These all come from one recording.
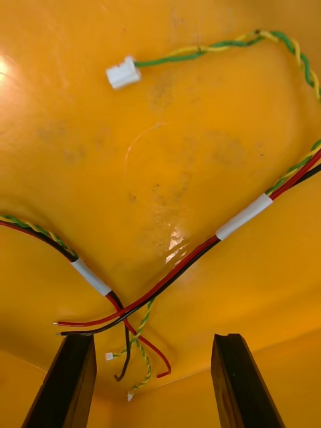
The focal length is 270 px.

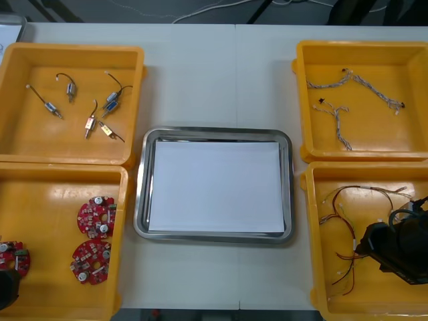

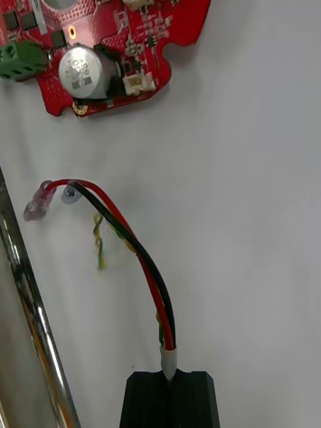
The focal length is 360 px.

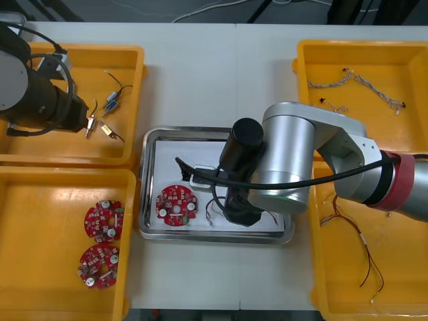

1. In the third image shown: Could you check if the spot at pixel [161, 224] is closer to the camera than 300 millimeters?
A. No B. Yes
B
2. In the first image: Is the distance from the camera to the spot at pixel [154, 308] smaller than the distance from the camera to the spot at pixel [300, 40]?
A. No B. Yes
A
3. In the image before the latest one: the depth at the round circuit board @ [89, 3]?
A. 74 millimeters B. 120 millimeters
B
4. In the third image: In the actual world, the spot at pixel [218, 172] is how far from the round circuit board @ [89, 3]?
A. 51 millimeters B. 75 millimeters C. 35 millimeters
B
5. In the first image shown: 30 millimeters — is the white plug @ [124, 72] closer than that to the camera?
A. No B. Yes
A
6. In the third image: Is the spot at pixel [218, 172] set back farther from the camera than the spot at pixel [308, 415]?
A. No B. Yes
A
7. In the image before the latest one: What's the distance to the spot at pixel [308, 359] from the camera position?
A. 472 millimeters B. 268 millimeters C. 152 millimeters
C
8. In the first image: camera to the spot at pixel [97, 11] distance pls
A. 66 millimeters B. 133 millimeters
A
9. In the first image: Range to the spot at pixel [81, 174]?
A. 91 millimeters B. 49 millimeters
A
